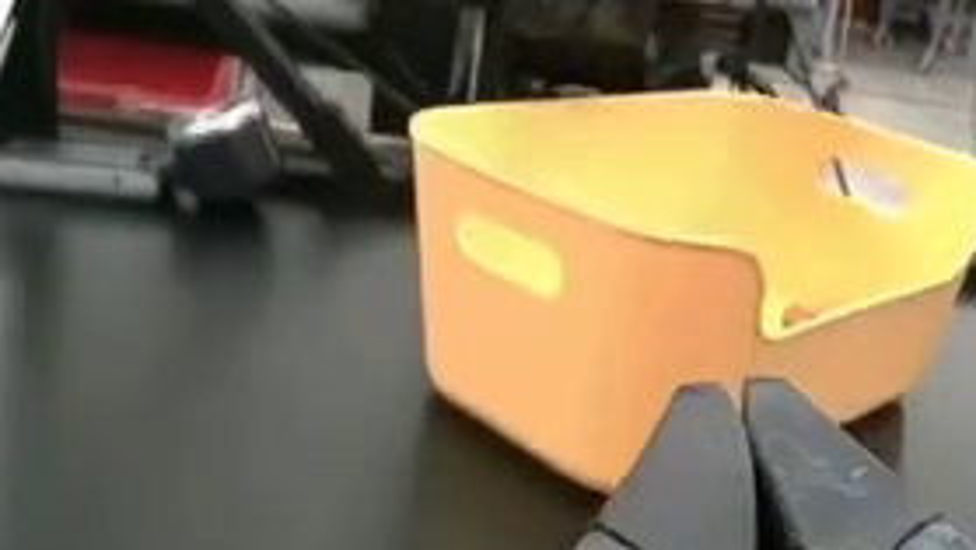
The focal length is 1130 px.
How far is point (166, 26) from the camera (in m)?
0.98
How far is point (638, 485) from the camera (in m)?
0.08
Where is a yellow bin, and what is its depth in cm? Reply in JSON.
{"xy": [676, 239], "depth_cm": 40.2}
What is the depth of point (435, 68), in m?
1.13
